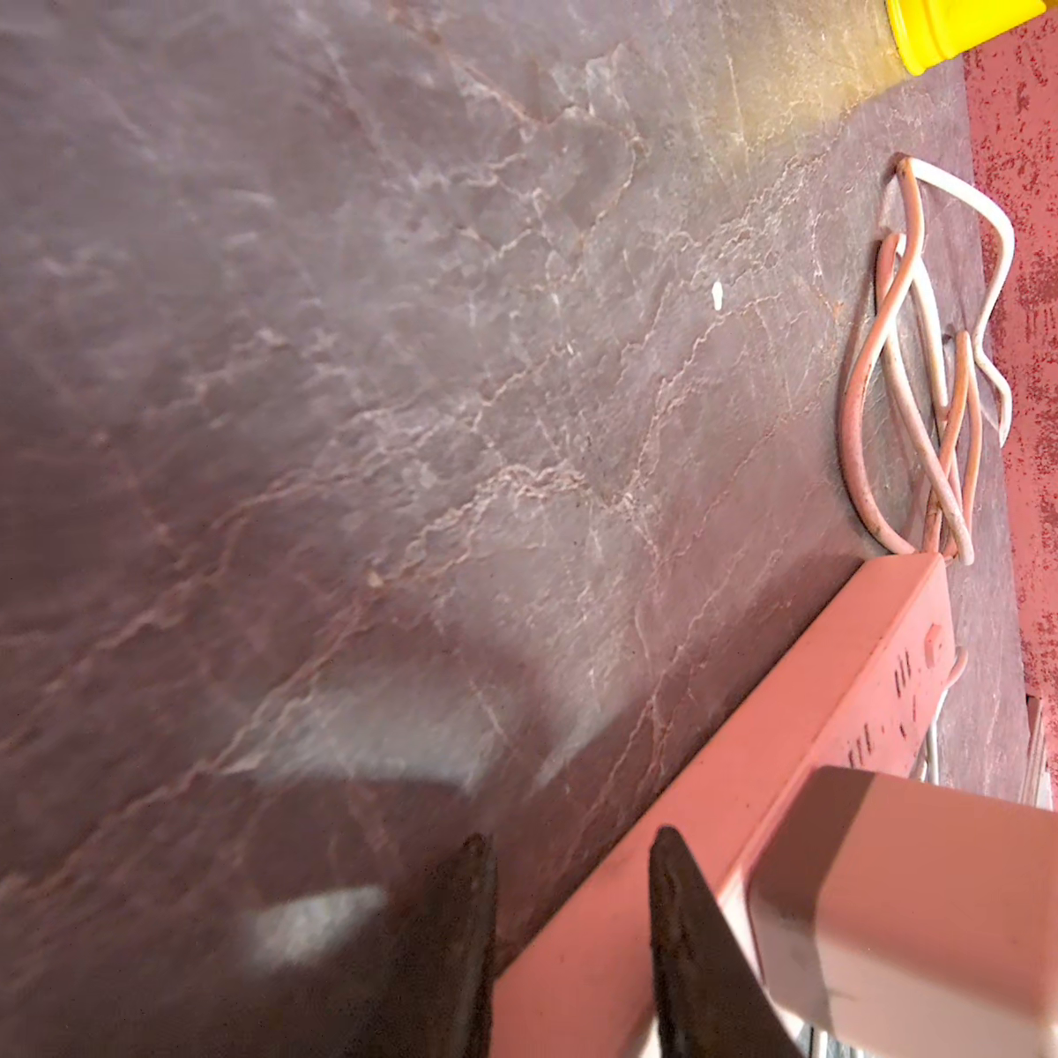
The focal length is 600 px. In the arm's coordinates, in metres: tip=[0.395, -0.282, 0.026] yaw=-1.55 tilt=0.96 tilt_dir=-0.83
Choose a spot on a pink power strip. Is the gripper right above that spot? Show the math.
Pink power strip: at (846, 699)
Where the gripper would land: (519, 837)
Error right in the image: about 0.085 m
Error up in the image: about 0.014 m
Image right, in the arm's axes = (cos(yaw), sin(yaw)) = (cos(-1.55), sin(-1.55)) = (0.021, -1.000)
Image up, in the arm's axes = (-sin(yaw), cos(yaw)) = (1.000, 0.021)
Move = error right * image right + error up * image up = 0.085 * (0.021, -1.000) + 0.014 * (1.000, 0.021) = (0.016, -0.085) m
New position = tip + move = (0.395, -0.282) + (0.016, -0.085) = (0.411, -0.367) m
Length of the move = sqrt(0.016^2 + (-0.085)^2) = 0.086 m
Lined up (within 0.02 m)? 0.086 >= 0.02, so no
